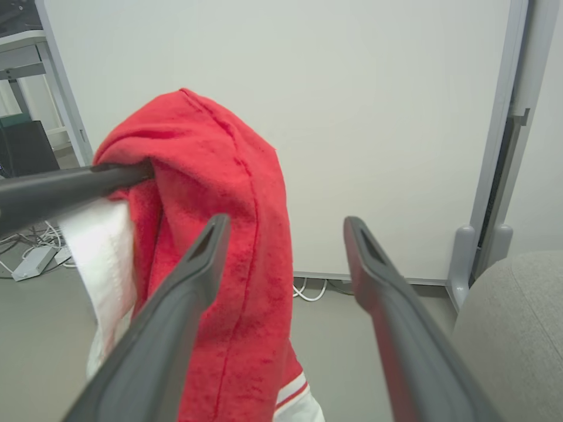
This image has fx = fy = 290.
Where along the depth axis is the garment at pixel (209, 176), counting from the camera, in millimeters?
125 mm

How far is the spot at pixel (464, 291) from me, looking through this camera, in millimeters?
689 mm

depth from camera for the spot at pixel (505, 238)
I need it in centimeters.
64.5 cm

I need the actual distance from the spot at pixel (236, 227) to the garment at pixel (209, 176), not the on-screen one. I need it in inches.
1.0 in

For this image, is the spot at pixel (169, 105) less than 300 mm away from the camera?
Yes

